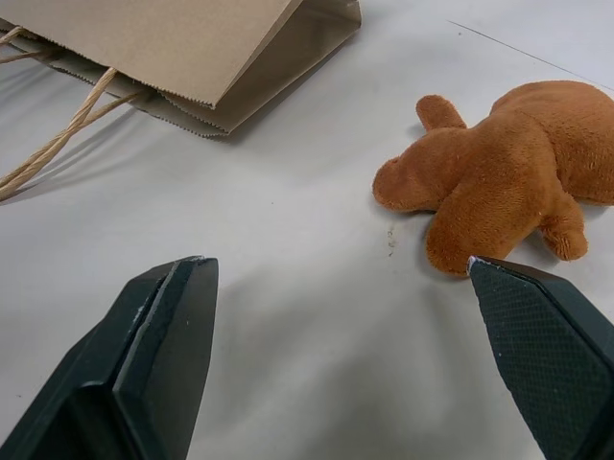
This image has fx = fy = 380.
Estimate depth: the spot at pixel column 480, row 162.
134 mm

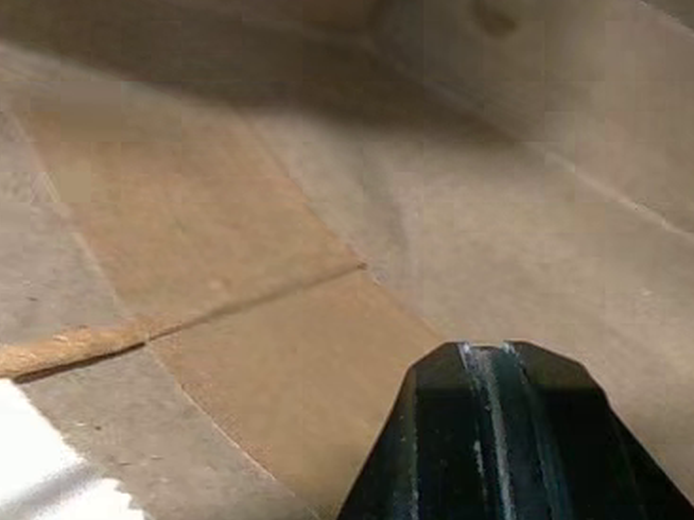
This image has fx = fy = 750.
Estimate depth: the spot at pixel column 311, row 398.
107 mm

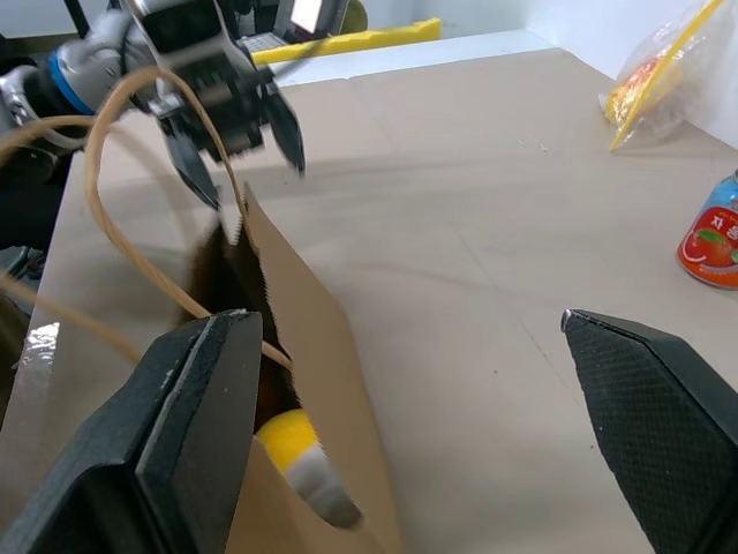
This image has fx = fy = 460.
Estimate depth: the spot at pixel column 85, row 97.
360 mm

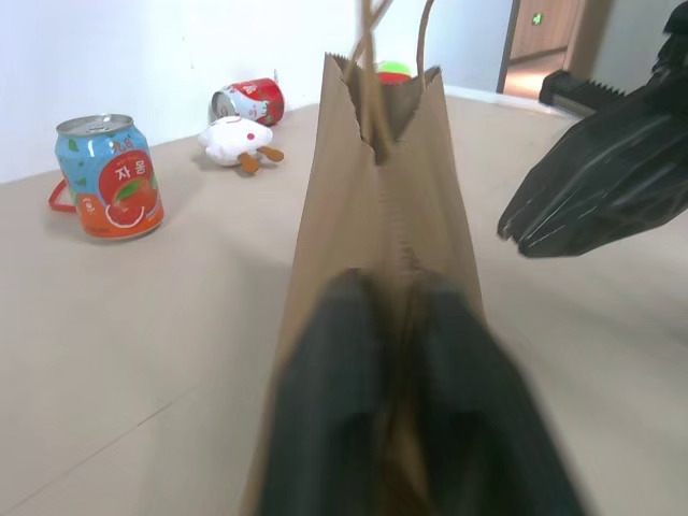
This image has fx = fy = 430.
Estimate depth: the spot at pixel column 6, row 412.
213 mm

